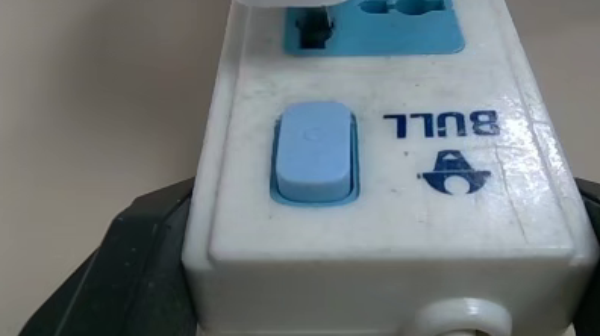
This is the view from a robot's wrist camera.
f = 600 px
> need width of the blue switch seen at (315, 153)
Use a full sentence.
Edge to edge, the blue switch seen at (315, 153) spans 0.012 m.
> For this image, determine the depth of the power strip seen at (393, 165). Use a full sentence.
The power strip seen at (393, 165) lies at roughly 0.088 m from the camera.
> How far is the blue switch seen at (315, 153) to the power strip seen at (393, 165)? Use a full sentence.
The Euclidean distance from the blue switch seen at (315, 153) to the power strip seen at (393, 165) measures 0.012 m.
